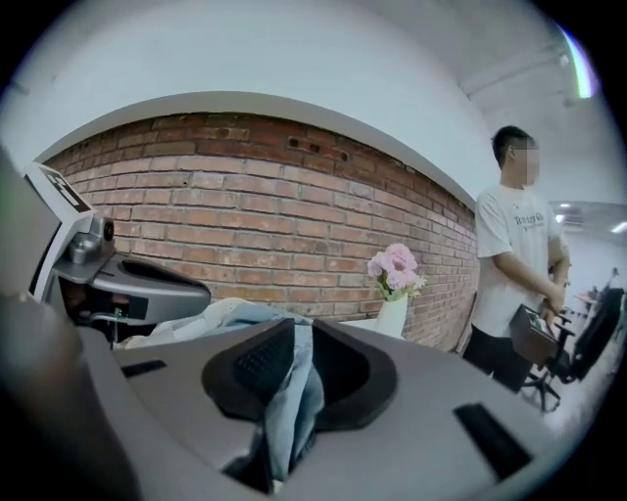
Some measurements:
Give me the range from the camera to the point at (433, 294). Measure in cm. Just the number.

73.4

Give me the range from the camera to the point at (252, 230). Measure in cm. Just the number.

44.3

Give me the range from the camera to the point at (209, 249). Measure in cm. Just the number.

41.2

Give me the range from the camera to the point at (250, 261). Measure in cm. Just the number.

45.0

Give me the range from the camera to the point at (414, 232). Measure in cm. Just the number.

62.1

